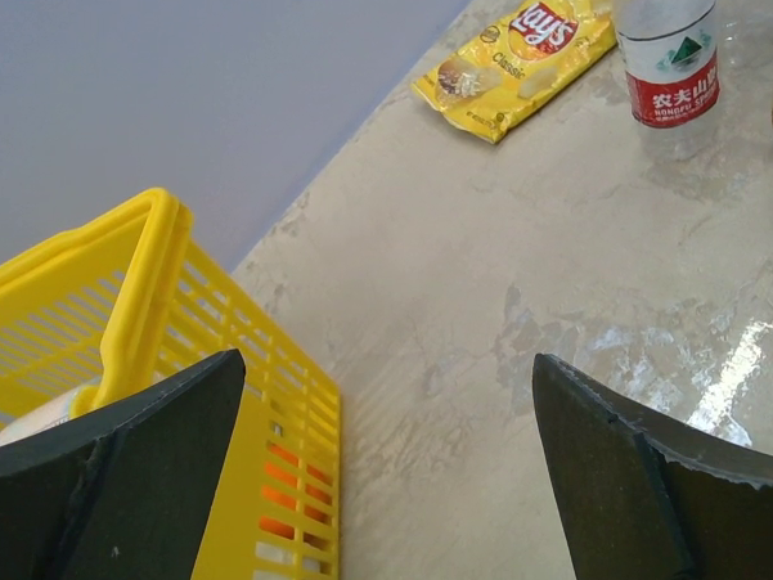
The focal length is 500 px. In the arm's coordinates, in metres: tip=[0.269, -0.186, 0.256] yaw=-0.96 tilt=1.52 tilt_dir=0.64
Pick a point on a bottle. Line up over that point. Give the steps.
Bottle: pixel (664, 8)
Where the gripper would land: (581, 529)
Offset right in the image ≈ 0.146 m
Offset up in the image ≈ 0.266 m
Image right, in the arm's axes = (cos(yaw), sin(yaw)) = (cos(-0.96), sin(-0.96)) = (0.574, -0.819)
Image up, in the arm's axes = (-sin(yaw), cos(yaw)) = (0.819, 0.574)
Move = offset right * image right + offset up * image up = 0.146 * (0.574, -0.819) + 0.266 * (0.819, 0.574) = (0.302, 0.033) m
New position = tip + move = (0.269, -0.186) + (0.302, 0.033) = (0.571, -0.153) m
Distance to move = sqrt(0.302^2 + 0.033^2) = 0.304 m
Already lined up (within 0.02 m)? 0.304 >= 0.02, so no
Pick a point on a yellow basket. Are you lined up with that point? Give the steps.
Yellow basket: pixel (120, 314)
Where the gripper would land: (581, 529)
Offset right in the image ≈ -0.150 m
Offset up in the image ≈ 0.065 m
Image right, in the arm's axes = (cos(yaw), sin(yaw)) = (cos(-0.96), sin(-0.96)) = (0.574, -0.819)
Image up, in the arm's axes = (-sin(yaw), cos(yaw)) = (0.819, 0.574)
Move = offset right * image right + offset up * image up = -0.150 * (0.574, -0.819) + 0.065 * (0.819, 0.574) = (-0.033, 0.160) m
New position = tip + move = (0.269, -0.186) + (-0.033, 0.160) = (0.236, -0.026) m
Distance to move = sqrt((-0.033)^2 + 0.160^2) = 0.163 m
Lined up (within 0.02 m)? 0.163 >= 0.02, so no
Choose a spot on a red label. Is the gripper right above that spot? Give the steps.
Red label: pixel (664, 106)
Where the gripper would land: (581, 529)
Offset right in the image ≈ 0.137 m
Offset up in the image ≈ 0.268 m
Image right, in the arm's axes = (cos(yaw), sin(yaw)) = (cos(-0.96), sin(-0.96)) = (0.574, -0.819)
Image up, in the arm's axes = (-sin(yaw), cos(yaw)) = (0.819, 0.574)
Move = offset right * image right + offset up * image up = 0.137 * (0.574, -0.819) + 0.268 * (0.819, 0.574) = (0.298, 0.042) m
New position = tip + move = (0.269, -0.186) + (0.298, 0.042) = (0.567, -0.144) m
Distance to move = sqrt(0.298^2 + 0.042^2) = 0.301 m
Lined up (within 0.02 m)? 0.301 >= 0.02, so no
